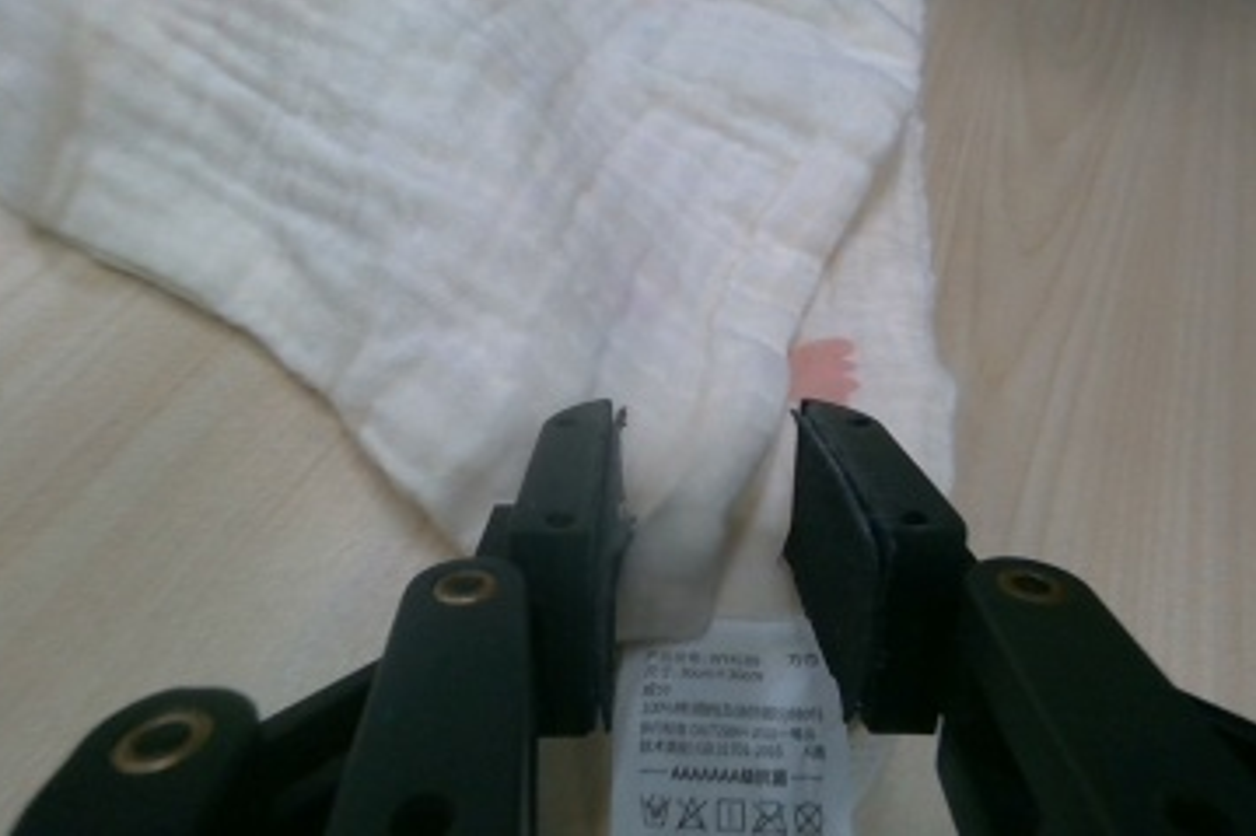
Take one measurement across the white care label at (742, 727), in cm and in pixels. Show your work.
True size ≈ 2.4 cm
Edge pixels: (617, 727), (844, 727)
Size in the image = 844 - 617 = 227 px
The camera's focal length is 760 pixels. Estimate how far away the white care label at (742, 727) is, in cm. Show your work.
Depth = focal length · true size / size in the image = 760 · 2.4 / 227 = 8.0 cm
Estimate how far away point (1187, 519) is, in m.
0.139
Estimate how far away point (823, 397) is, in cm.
12.1
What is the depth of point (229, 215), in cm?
13.4
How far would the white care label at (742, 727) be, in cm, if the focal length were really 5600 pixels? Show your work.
Depth = focal length · true size / size in the image = 5600 · 2.4 / 227 = 59.2 cm
